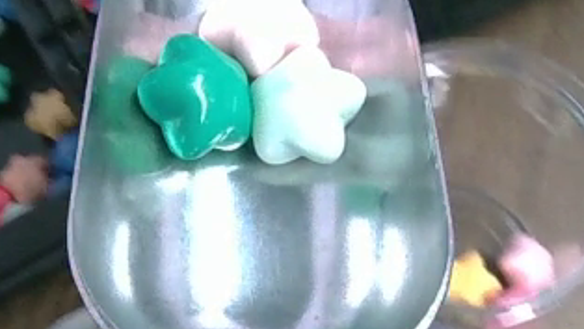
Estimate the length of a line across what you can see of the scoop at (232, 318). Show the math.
Physical span ~ 4.9 cm
Edge pixels: (93, 318), (432, 318)
Apparent span = 432 - 93 = 339 px
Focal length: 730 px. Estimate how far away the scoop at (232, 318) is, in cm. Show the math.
Depth = focal length * physical span / apparent span = 730 * 4.9 / 339 = 10.6 cm
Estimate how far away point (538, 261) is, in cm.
27.5
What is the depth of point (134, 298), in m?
0.11
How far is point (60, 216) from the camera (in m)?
0.28
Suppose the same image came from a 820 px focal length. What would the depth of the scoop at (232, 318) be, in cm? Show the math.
Depth = focal length * physical span / apparent span = 820 * 4.9 / 339 = 11.9 cm
